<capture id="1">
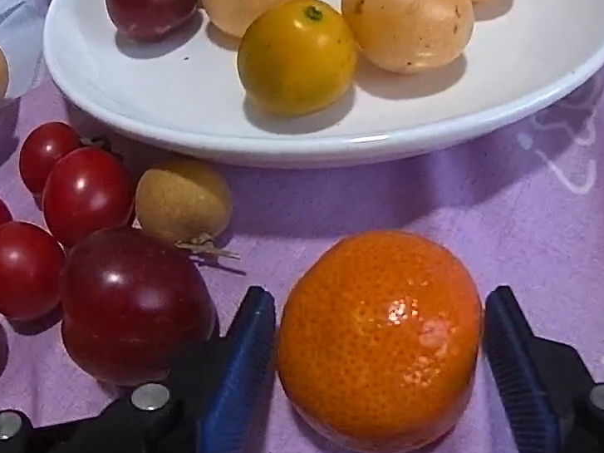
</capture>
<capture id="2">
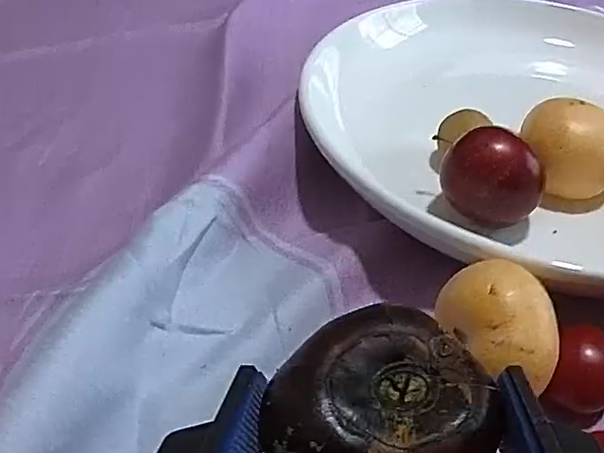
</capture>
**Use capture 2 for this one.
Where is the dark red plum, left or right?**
right

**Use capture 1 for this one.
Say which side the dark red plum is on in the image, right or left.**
left

